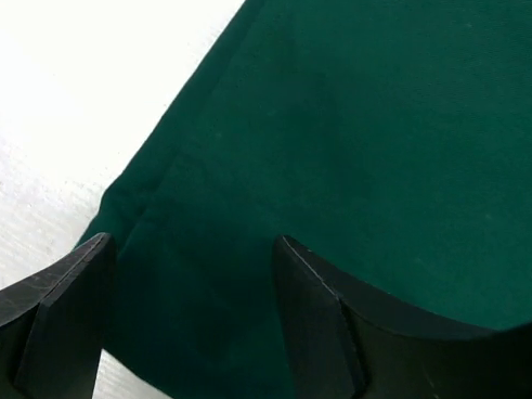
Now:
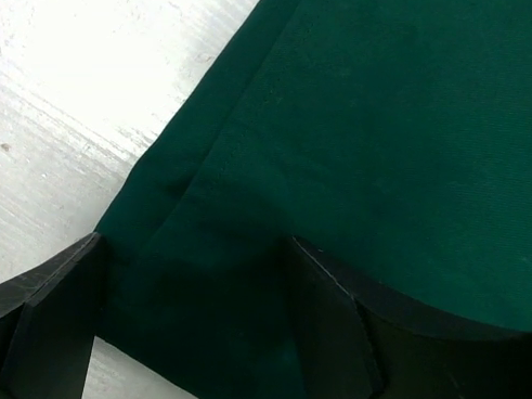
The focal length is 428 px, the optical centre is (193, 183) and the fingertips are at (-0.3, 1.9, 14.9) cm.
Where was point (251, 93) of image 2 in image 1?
[196, 135]
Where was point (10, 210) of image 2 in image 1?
[1, 236]
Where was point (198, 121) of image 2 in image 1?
[154, 159]
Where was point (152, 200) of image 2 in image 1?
[119, 221]
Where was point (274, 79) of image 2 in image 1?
[214, 119]
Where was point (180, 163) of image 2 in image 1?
[139, 193]
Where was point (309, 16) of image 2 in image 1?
[240, 68]
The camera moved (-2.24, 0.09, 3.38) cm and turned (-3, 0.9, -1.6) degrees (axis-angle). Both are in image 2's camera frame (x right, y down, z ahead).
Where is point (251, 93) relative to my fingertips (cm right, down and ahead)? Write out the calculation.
Same point in image 1: (196, 135)
Lens distortion: small
Corrected for the turn = (196, 135) rotated by (3, -0.9, 1.6) degrees = (191, 112)
Shift in x = 191 - 251 = -60 px
Pixels from centre = 191 - 193 = -2 px
Depth = (focal length * move right - pixels from centre * move ahead) / shift = (428 * (-2.24) - (-2) * 3.38) / (-60) = (-958.72 - (-6.76)) / (-60) = -951.96 / (-60) = 15.9 cm
Right of the camera = (x - centre x) * depth / focal length = (251 - 193) * 15.9 / 428 = 2.2 cm
Down from the camera = (y - centre y) * depth / focal length = (93 - 183) * 15.9 / 428 = -3.3 cm
From the fingertips = (right, down, depth) - fingertips = (2.2, -3.3, 15.9) - (-0.3, 1.9, 14.9) = (2.5, -5.2, 1.0) cm
If I closed now, would that point be between the fingertips? no
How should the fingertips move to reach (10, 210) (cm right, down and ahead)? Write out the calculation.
Same point in image 1: (1, 236)
Lens distortion: small
Corrected for the turn = (1, 236) rotated by (3, -0.9, 1.6) degrees = (-7, 208)
Shift in x = -7 - 10 = -17 px
Pixels from centre = -7 - 193 = -200 px
Depth = (focal length * move right - pixels from centre * move ahead) / shift = (428 * (-2.24) - (-200) * 3.38) / (-17) = (-958.72 - (-676)) / (-17) = -282.72 / (-17) = 16.6 cm
Right of the camera = (x - centre x) * depth / focal length = (10 - 193) * 16.6 / 428 = -7.1 cm
Down from the camera = (y - centre y) * depth / focal length = (210 - 183) * 16.6 / 428 = 1.0 cm
From the fingertips = (right, down, depth) - fingertips = (-7.1, 1.0, 16.6) - (-0.3, 1.9, 14.9) = (-6.8, -0.9, 1.7) cm
If I closed now, would that point be between the fingertips? no
